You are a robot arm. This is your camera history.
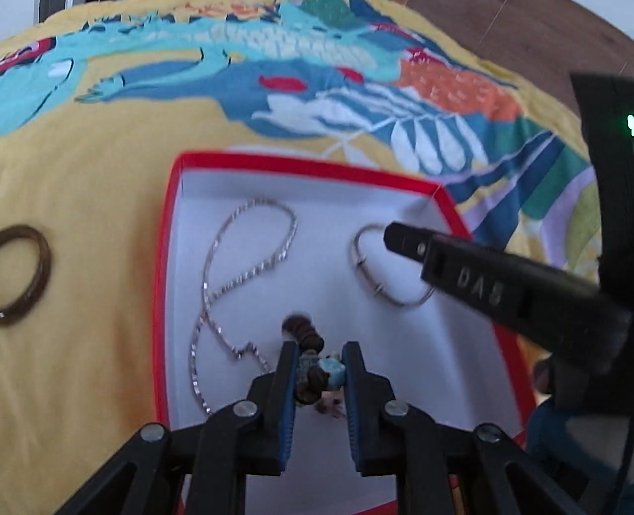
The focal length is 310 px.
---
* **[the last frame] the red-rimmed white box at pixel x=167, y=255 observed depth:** 0.143 m
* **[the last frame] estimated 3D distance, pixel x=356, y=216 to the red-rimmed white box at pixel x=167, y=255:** 0.141 m
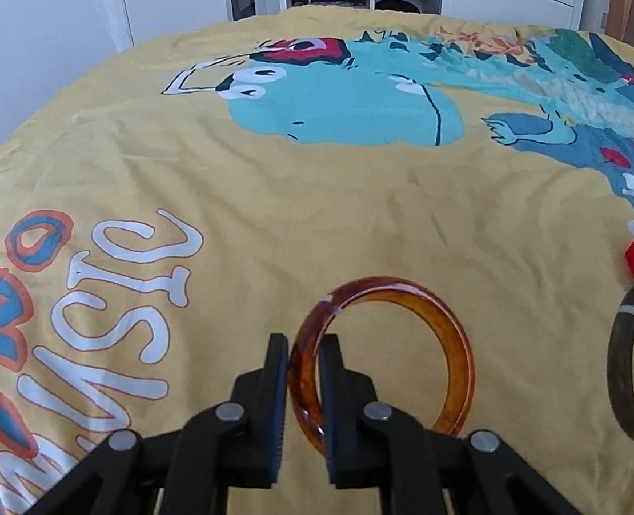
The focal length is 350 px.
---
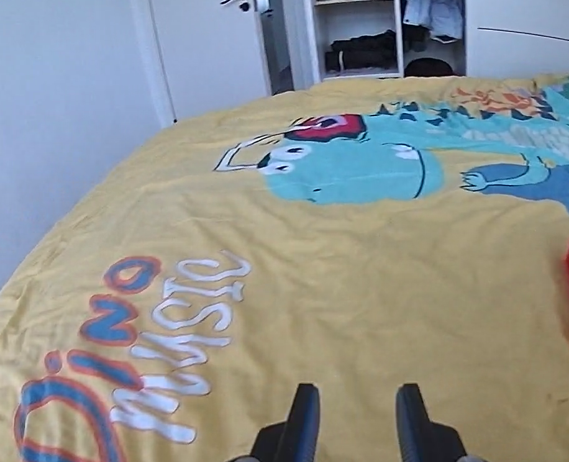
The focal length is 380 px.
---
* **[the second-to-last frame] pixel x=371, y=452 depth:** 0.069 m
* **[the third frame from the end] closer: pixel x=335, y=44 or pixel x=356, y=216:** pixel x=356, y=216
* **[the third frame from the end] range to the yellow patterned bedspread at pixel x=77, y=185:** 0.173 m
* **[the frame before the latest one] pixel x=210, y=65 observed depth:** 0.587 m
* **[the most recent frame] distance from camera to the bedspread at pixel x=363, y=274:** 0.448 m
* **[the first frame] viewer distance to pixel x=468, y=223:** 0.276 m
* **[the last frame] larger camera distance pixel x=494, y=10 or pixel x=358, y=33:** pixel x=358, y=33
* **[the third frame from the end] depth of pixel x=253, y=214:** 0.204 m
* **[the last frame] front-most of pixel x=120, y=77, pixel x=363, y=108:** pixel x=363, y=108
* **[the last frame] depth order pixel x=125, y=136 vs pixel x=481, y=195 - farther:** pixel x=125, y=136
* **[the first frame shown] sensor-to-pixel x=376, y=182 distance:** 0.222 m
